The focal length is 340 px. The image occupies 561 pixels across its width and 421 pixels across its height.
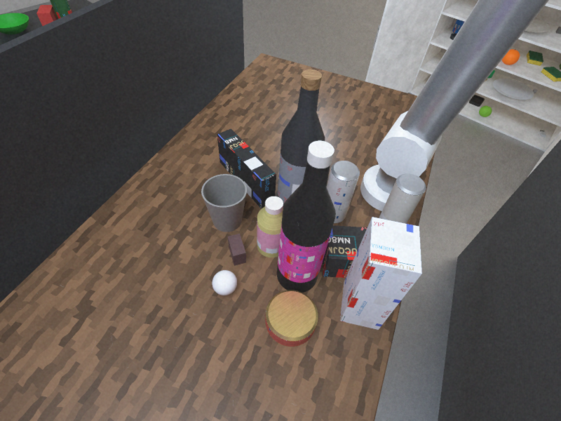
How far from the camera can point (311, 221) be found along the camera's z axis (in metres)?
0.46

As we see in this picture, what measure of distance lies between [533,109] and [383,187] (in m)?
1.78

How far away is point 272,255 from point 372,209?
252 millimetres

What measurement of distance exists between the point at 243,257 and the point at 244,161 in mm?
200

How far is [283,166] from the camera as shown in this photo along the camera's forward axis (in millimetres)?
617

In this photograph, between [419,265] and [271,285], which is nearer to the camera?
[419,265]

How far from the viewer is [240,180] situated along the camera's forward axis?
0.65m

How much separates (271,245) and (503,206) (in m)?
0.98

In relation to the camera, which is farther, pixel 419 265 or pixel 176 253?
pixel 176 253

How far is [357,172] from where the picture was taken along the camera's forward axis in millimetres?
618

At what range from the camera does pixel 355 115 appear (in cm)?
95.8

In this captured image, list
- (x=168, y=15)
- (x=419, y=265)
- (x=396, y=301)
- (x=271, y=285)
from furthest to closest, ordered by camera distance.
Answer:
(x=168, y=15) > (x=271, y=285) > (x=396, y=301) > (x=419, y=265)

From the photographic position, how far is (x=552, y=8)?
6.009 ft

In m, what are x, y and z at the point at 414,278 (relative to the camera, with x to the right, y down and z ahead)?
(0.170, 0.086, 0.433)

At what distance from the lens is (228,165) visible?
769 millimetres

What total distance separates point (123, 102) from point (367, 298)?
0.66 metres

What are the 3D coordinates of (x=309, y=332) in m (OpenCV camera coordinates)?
(0.045, 0.190, 0.530)

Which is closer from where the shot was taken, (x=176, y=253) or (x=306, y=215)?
(x=306, y=215)

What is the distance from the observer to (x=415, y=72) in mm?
2168

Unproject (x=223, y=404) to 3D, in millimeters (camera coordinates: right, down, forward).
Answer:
(-83, 280, 490)

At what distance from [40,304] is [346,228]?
1.771 ft

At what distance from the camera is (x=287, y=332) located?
52.6 cm

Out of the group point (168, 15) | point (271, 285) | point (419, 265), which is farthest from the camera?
point (168, 15)
